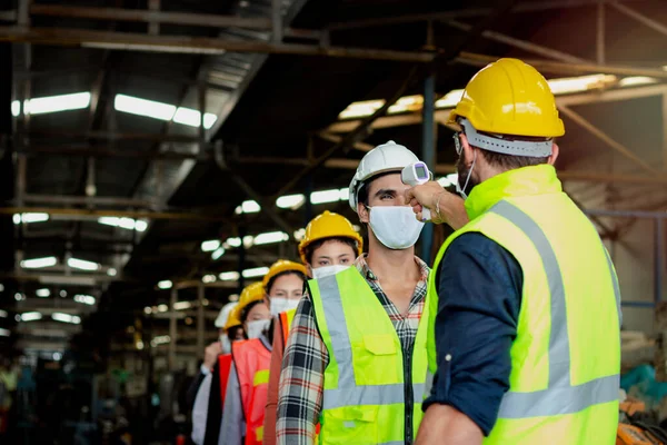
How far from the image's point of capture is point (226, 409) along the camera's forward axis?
508 centimetres

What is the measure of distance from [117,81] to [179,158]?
1.92 meters

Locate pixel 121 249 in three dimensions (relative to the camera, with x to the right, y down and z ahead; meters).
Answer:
(-5.30, 0.68, 22.39)

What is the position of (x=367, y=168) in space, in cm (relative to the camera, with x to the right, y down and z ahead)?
(13, -21, 344)

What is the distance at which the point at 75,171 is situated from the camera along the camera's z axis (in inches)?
739

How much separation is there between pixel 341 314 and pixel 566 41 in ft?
28.9

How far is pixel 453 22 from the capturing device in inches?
352

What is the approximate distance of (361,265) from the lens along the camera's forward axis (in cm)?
318

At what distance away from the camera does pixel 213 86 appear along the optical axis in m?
13.5

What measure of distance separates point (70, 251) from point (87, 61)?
12618 millimetres

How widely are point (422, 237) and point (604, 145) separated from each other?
915cm

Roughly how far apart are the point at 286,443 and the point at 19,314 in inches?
1428

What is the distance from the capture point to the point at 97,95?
1391 centimetres

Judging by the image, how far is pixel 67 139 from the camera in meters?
15.6

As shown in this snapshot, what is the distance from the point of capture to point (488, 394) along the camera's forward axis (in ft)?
5.91

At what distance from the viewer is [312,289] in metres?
2.98

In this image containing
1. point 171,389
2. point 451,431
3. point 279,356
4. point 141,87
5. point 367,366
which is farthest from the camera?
point 171,389

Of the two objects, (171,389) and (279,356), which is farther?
(171,389)

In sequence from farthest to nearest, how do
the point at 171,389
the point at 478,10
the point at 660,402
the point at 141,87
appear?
1. the point at 171,389
2. the point at 141,87
3. the point at 478,10
4. the point at 660,402

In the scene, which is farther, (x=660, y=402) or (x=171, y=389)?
(x=171, y=389)

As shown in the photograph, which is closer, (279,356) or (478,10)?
(279,356)

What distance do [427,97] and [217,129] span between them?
15.2ft

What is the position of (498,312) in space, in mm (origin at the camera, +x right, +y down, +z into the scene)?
(337, 183, 1826)
